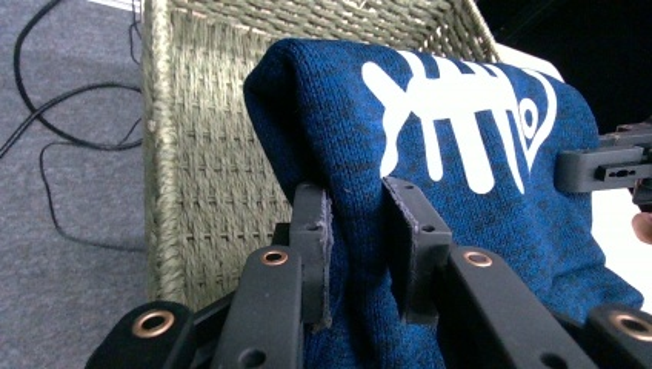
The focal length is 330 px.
Query: In this image, which is closer: point (555, 169) or point (302, 222)?
Result: point (302, 222)
Query: the depth at point (502, 166)?
Result: about 154mm
Query: distance camera point (394, 134)
Result: about 109mm
Query: What's the camera depth reading for point (397, 151)?
Result: about 111mm
Query: How far does point (206, 165) lie from the point of view of this shot?
Result: about 233mm
